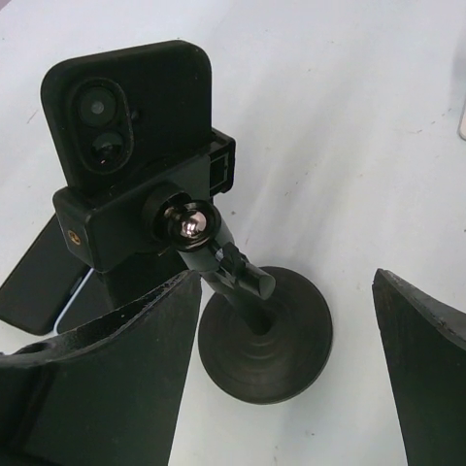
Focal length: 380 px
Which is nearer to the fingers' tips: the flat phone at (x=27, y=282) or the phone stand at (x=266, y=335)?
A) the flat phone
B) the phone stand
B
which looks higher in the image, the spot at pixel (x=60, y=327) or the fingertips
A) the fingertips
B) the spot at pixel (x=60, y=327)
A
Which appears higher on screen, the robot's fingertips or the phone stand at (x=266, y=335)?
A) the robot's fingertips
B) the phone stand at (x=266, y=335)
A
